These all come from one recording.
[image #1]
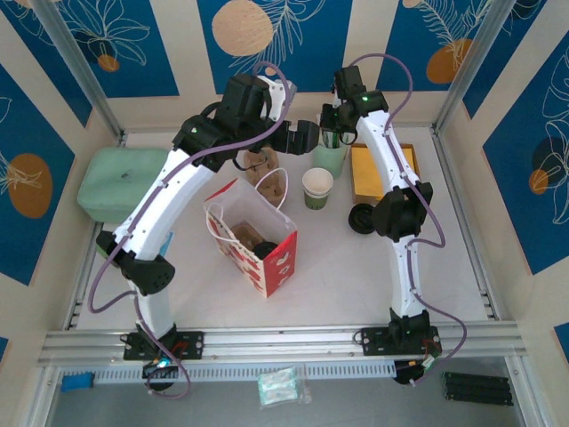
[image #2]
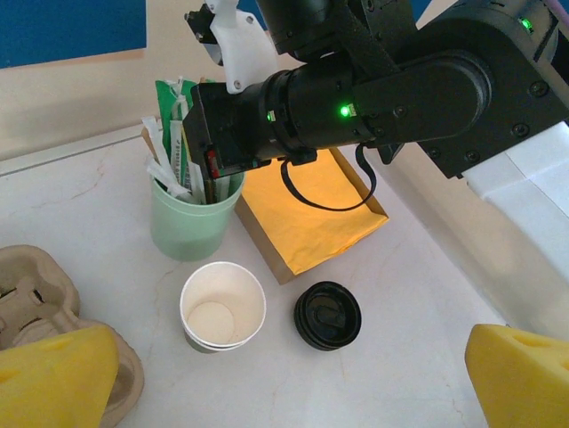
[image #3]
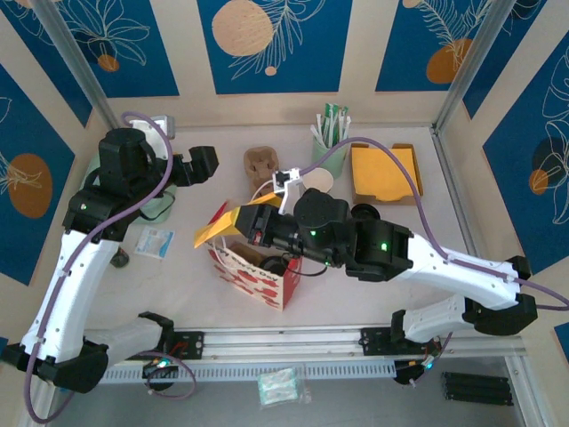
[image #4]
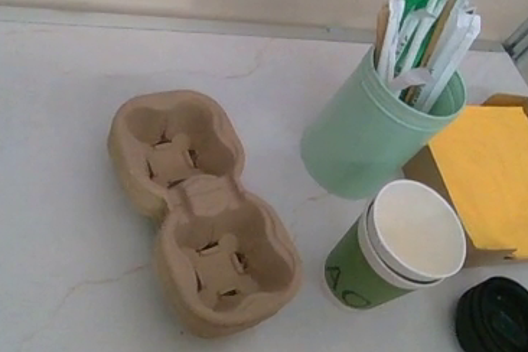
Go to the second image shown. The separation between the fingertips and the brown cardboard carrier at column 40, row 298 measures 39.9cm.
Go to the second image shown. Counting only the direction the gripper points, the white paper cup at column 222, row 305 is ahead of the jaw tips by 29.1cm.
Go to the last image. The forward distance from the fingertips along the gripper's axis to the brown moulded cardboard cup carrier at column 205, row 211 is 31.7cm.
